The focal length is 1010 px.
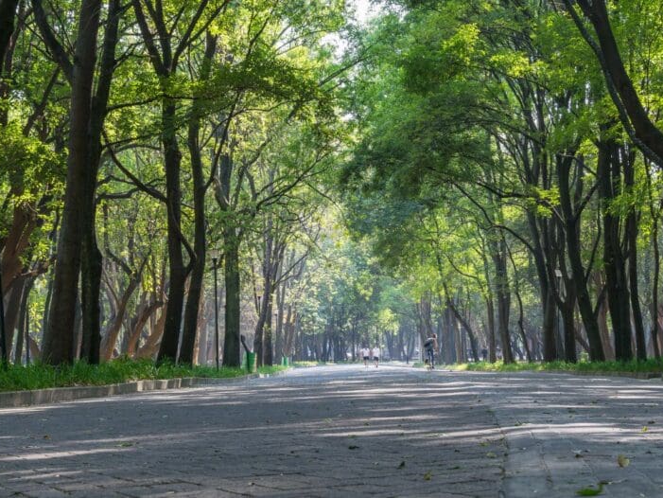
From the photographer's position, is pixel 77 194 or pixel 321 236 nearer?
pixel 77 194

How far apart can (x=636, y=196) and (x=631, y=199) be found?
409 mm

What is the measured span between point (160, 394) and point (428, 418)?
10.8m

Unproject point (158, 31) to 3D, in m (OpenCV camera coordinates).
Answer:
(-4.19, -5.26, 24.57)

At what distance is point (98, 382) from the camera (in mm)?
19074

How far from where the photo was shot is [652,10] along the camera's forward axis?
23.1m

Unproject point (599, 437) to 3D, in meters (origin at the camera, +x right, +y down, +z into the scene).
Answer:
(1.81, 1.28, 6.82)

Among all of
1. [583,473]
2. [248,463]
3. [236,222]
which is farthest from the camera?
[236,222]

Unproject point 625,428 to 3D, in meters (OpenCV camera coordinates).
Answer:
(2.28, 1.39, 7.78)

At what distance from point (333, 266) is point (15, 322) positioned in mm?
14333

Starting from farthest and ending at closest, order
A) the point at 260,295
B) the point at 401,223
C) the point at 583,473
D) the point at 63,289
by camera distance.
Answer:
the point at 260,295 → the point at 401,223 → the point at 63,289 → the point at 583,473

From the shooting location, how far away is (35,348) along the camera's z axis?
40732 mm

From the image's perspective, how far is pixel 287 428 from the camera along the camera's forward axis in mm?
9125

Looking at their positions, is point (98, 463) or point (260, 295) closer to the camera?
point (98, 463)

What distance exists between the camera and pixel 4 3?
1571 cm

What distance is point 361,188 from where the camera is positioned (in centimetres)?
3333

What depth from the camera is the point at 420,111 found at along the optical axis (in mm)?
30210

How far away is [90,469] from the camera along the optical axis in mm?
6146

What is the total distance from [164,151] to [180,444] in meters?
22.3

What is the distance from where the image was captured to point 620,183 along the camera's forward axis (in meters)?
26.5

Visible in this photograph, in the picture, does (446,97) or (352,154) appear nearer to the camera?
(446,97)

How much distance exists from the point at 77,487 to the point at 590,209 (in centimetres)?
3551

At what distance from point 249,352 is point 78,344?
790 cm
